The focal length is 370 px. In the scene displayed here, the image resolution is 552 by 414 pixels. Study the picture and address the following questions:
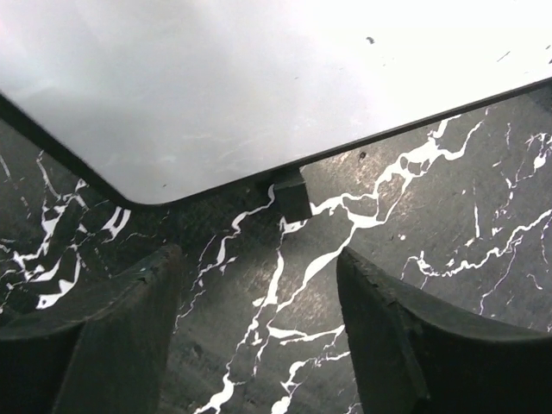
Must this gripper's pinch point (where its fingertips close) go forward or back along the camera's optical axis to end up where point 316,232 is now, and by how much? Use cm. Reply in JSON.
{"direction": "forward", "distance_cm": 4.4}

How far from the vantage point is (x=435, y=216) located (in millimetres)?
198

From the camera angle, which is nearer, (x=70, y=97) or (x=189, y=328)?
(x=70, y=97)

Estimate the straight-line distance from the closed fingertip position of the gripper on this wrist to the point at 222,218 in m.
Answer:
0.044

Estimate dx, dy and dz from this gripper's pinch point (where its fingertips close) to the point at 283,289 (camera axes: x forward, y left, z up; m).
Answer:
(0.048, -0.011, -0.024)

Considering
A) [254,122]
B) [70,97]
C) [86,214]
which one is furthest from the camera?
[86,214]

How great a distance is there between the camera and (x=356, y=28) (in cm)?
10.1

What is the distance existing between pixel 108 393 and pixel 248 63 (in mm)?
87

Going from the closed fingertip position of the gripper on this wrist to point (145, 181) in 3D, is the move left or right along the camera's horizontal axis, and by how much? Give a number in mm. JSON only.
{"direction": "left", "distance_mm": 40}

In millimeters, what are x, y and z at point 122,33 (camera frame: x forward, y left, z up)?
(80, 34, 38)

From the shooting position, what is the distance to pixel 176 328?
195 mm

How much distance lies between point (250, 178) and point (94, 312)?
0.092m

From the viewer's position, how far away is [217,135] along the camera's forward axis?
4.90 inches

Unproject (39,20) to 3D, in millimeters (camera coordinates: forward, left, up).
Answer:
(72, 47, 37)

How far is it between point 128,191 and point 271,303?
0.098 m

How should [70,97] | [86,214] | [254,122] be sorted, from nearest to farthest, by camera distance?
[70,97]
[254,122]
[86,214]

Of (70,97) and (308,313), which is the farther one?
(308,313)

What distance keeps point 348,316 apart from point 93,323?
0.085m

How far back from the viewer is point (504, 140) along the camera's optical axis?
195mm

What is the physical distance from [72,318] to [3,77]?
0.055m

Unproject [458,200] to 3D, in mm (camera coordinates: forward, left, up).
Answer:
(198, -96, 3)

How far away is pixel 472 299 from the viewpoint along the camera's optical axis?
0.689ft

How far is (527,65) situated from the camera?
0.476ft

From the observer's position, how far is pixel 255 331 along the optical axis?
200 millimetres

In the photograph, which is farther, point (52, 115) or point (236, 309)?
point (236, 309)

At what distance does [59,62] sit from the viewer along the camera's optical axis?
0.266 feet

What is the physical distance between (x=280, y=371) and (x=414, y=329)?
15.0cm
